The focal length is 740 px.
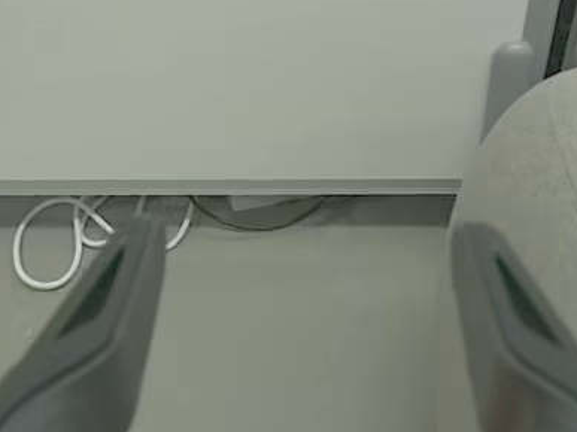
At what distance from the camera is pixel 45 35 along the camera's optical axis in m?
0.701

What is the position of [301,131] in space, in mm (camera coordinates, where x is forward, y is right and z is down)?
(760, 13, -88)

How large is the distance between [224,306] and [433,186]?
26.2 centimetres

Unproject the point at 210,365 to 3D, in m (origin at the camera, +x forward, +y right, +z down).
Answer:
(0.697, -0.074, 0.142)

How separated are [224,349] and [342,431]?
14.5 centimetres

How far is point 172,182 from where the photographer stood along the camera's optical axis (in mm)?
806

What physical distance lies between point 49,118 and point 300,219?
11.95 inches

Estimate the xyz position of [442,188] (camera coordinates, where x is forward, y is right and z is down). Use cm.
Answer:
(80.3, 16.9, -3.1)

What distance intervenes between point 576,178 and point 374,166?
0.448m

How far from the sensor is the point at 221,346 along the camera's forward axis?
715mm

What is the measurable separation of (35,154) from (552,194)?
0.598 meters

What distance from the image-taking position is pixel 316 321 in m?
0.740

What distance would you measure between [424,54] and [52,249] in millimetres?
463

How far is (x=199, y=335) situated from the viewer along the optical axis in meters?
0.729

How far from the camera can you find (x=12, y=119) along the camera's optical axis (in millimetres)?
762

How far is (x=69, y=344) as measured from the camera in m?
0.083

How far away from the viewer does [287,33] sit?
0.694m

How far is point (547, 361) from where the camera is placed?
0.077 m
